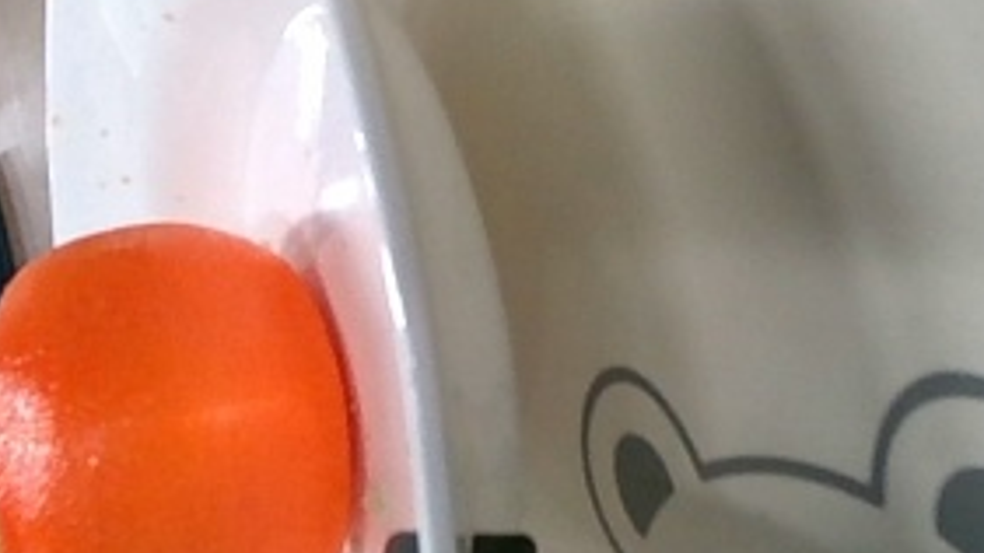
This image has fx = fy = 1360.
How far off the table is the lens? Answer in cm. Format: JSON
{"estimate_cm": 10}
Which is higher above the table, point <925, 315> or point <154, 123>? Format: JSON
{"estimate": "point <154, 123>"}
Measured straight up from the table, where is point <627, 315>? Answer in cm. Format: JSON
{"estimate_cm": 0}
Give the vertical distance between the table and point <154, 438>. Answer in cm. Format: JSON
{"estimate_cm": 6}
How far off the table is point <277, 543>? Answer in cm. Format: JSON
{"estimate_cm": 5}
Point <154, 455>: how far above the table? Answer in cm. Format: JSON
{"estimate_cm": 6}
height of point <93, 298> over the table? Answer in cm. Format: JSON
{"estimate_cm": 7}
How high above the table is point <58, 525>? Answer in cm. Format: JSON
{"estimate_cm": 8}
